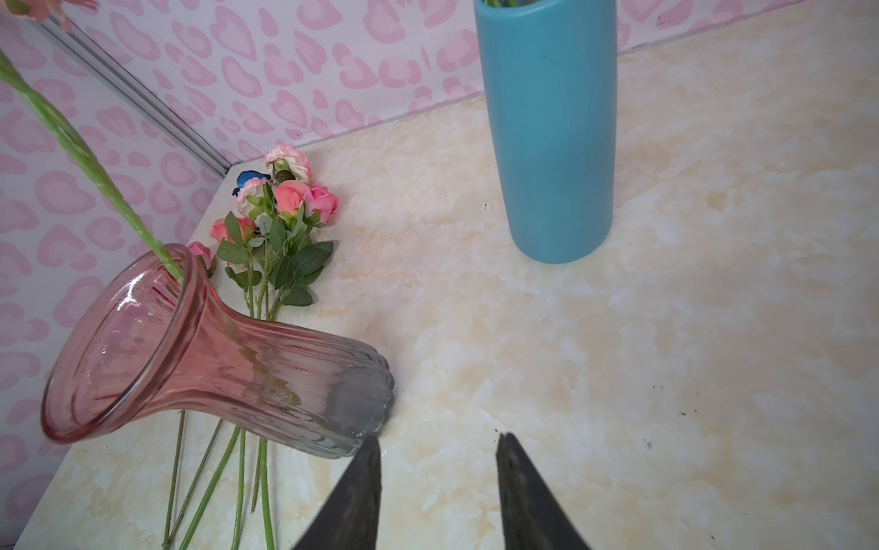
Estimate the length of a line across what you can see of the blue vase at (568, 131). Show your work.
True span ≈ 8.4 cm
Opposite edges: (491, 131), (615, 131)
Span in the image = 615 - 491 = 124 px
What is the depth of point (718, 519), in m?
0.20
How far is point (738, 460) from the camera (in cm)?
20.5
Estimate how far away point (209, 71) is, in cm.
57.7
